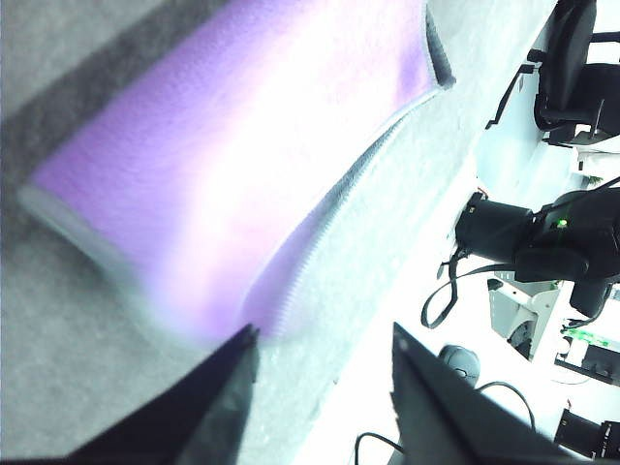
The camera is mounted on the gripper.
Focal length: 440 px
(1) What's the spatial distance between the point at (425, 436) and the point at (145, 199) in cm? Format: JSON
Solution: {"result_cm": 11.3}
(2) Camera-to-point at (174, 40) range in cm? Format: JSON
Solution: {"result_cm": 15.2}
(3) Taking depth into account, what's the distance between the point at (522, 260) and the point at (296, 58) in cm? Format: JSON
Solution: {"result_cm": 32.0}
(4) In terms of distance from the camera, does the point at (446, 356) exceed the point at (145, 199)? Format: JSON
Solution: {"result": true}
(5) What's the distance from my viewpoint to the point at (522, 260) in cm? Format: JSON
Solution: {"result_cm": 41.9}
